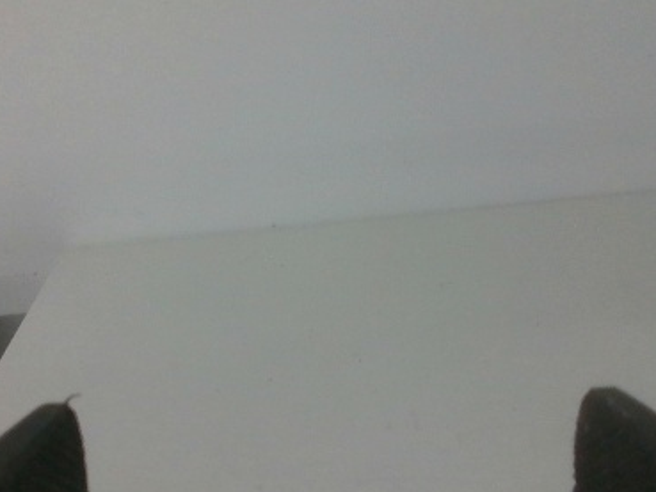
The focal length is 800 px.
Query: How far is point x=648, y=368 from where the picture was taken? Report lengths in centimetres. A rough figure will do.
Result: 43 centimetres
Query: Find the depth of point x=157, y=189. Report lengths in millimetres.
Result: 633 millimetres
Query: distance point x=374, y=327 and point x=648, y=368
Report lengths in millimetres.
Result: 155 millimetres
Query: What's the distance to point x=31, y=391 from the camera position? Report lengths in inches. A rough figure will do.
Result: 18 inches
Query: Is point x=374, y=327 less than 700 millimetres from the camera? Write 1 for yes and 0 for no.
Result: 1
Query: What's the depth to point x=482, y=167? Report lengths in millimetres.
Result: 635 millimetres
